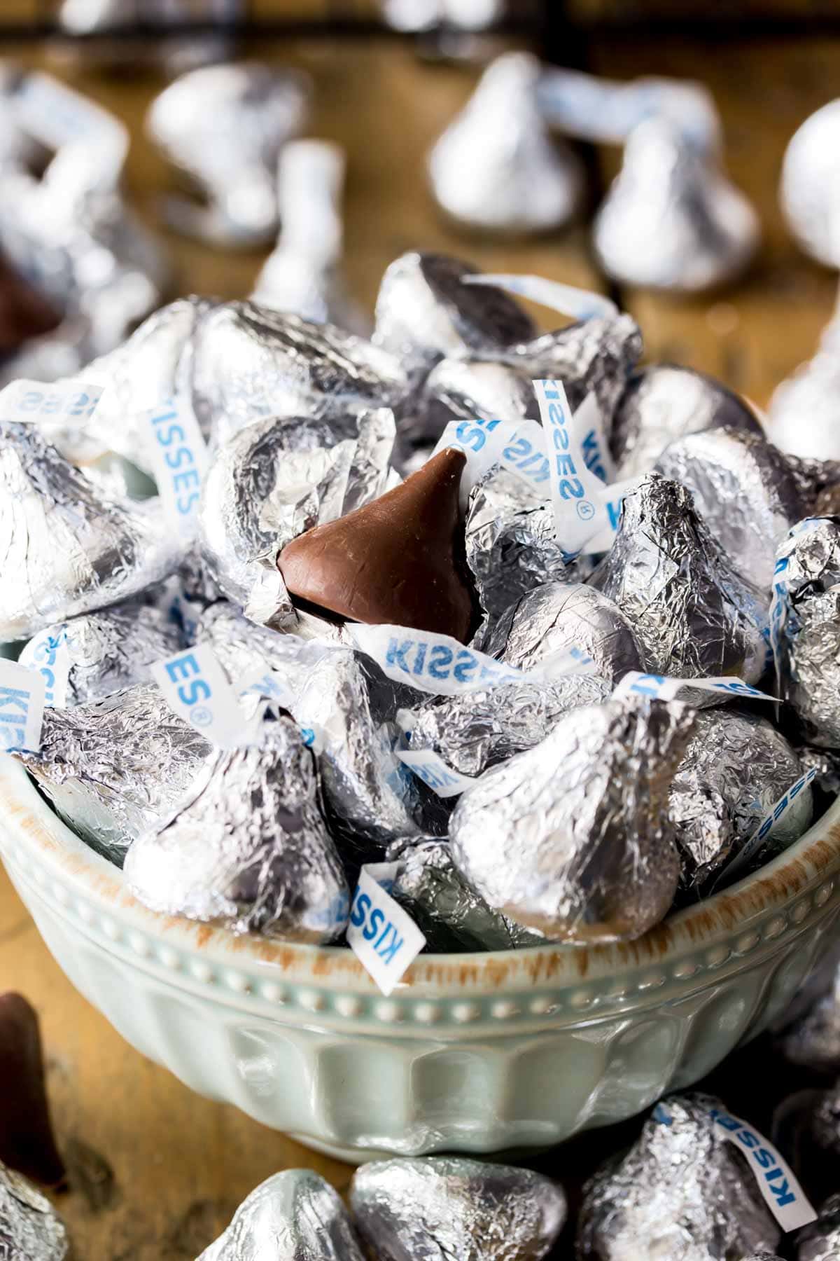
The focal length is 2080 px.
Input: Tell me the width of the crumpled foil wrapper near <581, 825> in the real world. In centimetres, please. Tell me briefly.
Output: That'd be about 2.0 centimeters.
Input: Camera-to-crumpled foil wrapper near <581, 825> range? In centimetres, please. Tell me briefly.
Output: Depth: 19.3 centimeters.
